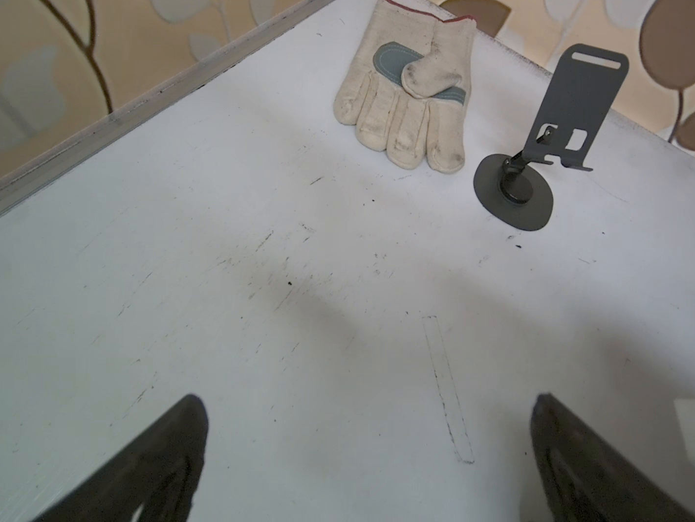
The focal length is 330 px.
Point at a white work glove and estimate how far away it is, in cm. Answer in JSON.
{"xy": [402, 125], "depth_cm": 31.3}
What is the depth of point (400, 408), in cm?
21.6
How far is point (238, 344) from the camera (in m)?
0.215
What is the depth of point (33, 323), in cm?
19.9
